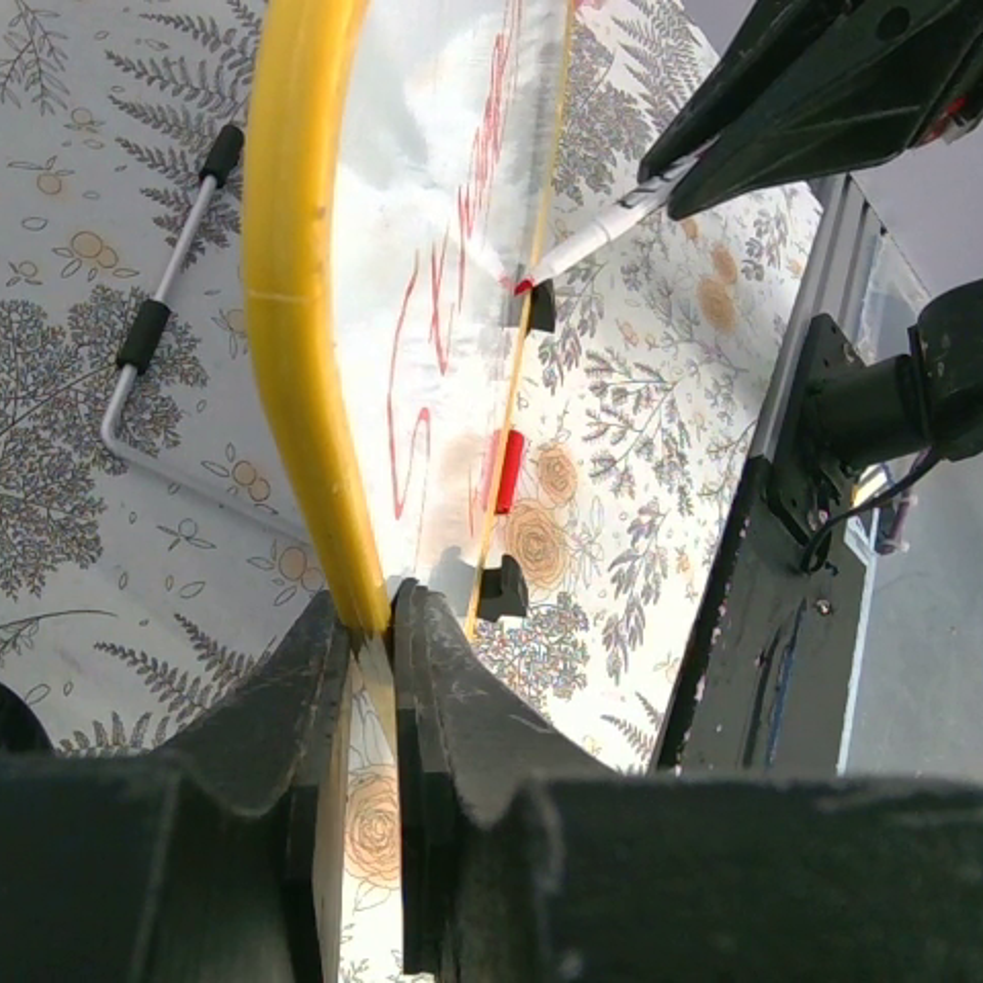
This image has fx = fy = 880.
how far till the fingertips are even with the marker @ [648, 195]
[cm]

18

How far apart sideways are the gripper tips and the marker @ [648, 195], and in what direction? [cm] Count right as positive.

8

